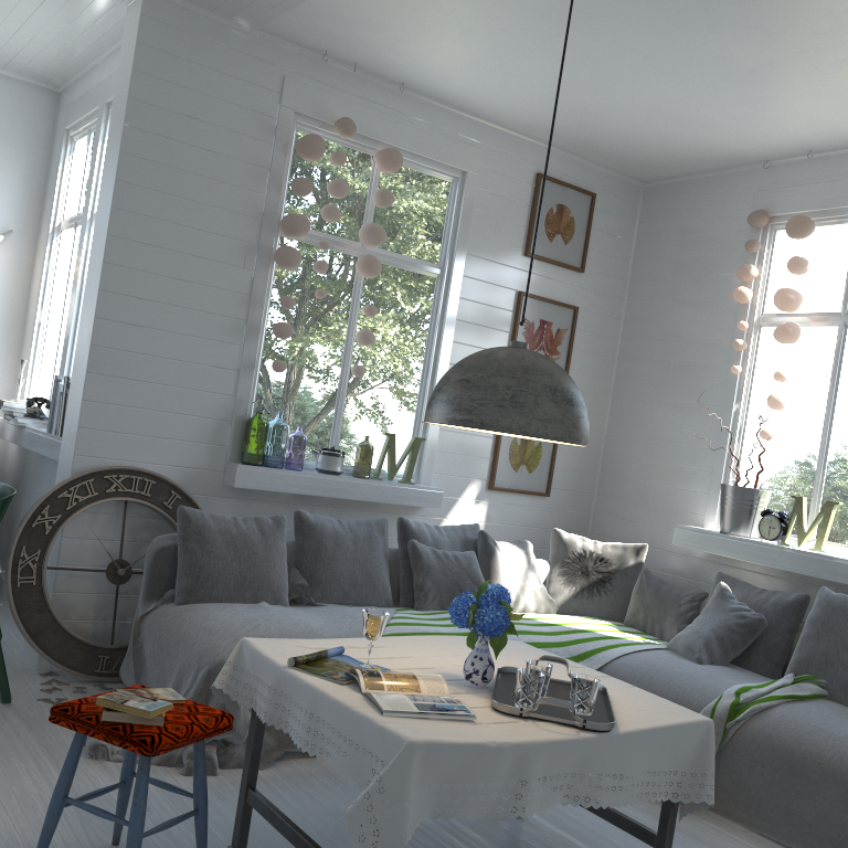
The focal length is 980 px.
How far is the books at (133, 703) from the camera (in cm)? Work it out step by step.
Endpoints: (99, 695), (167, 711)
Real span ≈ 21.2 cm
Span in pixels = √((167 - 99)² + (711 - 695)²) = 70 px
Depth = focal length × real span / span in pixels = 980 × 21.2 / 70 = 296.8 cm
